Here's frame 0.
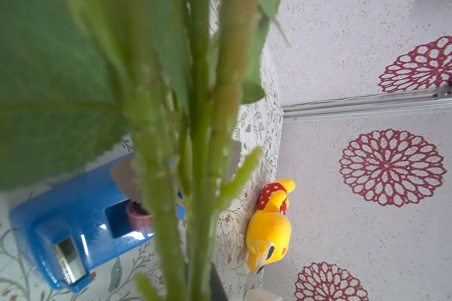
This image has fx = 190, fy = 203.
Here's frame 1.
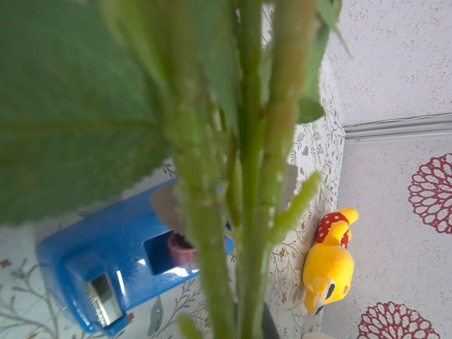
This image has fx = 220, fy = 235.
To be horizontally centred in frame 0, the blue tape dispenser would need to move right.
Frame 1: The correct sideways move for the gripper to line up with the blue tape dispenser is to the left.
